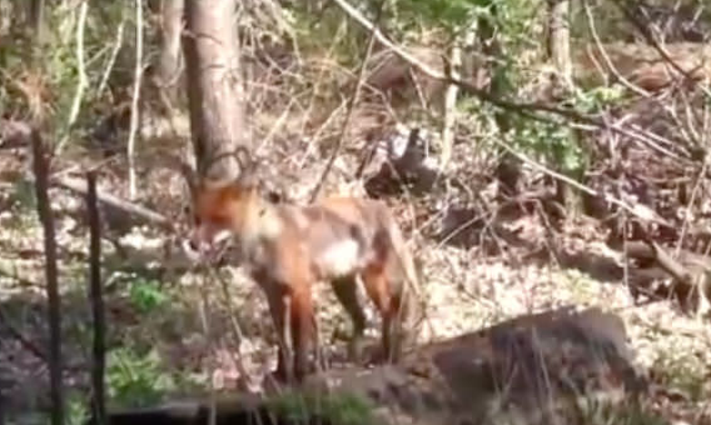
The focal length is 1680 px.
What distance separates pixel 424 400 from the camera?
4744mm

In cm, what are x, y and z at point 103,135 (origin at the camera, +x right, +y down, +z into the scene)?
(-145, -44, 963)

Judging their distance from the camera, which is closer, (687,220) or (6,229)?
(6,229)

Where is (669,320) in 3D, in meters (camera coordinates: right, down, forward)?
(1.54, 0.53, 8.29)

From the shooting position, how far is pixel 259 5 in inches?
390

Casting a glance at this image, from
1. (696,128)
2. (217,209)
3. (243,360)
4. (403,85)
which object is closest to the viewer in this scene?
(243,360)

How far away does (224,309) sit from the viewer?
4.95m

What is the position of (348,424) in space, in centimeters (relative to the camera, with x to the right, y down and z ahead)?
(-2, 50, 394)

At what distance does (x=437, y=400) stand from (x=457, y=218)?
4868 millimetres

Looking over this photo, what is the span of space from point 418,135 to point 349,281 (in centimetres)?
273

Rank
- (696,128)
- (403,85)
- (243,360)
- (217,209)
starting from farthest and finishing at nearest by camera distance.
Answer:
1. (403,85)
2. (696,128)
3. (217,209)
4. (243,360)

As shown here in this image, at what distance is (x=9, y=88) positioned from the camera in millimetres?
8489

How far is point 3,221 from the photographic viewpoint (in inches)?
289

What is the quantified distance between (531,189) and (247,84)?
182 centimetres

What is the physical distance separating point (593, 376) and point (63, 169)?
394 cm

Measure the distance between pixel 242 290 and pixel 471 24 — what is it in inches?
95.9

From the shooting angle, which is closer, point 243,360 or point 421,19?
point 243,360

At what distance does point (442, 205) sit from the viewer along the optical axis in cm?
949

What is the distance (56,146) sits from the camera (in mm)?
8119

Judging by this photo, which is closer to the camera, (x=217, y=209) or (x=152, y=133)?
(x=217, y=209)

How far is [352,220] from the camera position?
7.03 m

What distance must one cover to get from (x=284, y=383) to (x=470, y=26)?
4684 millimetres

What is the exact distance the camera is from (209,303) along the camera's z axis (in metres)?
5.38
